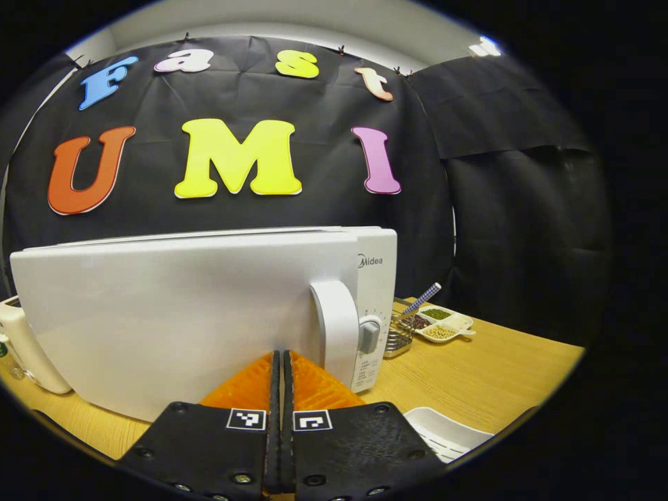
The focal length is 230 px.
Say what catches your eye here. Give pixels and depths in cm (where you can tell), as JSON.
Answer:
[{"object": "curved handle", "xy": [337, 334], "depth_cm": 12.6}, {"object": "wire basket", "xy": [399, 335]}, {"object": "closed microwave oven", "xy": [181, 313], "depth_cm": 10.7}, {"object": "worktop", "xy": [474, 376]}]

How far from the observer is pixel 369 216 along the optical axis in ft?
2.242

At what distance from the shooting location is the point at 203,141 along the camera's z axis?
469 millimetres

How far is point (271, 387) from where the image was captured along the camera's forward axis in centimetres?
8.9

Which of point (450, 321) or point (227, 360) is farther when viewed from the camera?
point (450, 321)

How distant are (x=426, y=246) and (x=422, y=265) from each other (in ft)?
0.264

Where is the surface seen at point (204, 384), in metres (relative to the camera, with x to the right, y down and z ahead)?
(-0.088, 0.114, 0.115)

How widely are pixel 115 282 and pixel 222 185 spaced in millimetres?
503

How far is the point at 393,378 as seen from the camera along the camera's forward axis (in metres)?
0.282

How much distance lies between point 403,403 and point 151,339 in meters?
0.295

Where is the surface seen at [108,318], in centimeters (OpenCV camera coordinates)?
(-14.3, 5.2, 8.2)

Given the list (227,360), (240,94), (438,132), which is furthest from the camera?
(438,132)

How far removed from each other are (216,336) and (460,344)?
1.460 feet

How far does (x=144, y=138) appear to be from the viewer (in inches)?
14.45

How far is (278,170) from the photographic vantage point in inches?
22.72

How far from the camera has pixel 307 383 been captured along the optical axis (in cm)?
9.8

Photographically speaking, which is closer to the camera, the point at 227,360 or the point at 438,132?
the point at 227,360

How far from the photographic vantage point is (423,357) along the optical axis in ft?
1.106
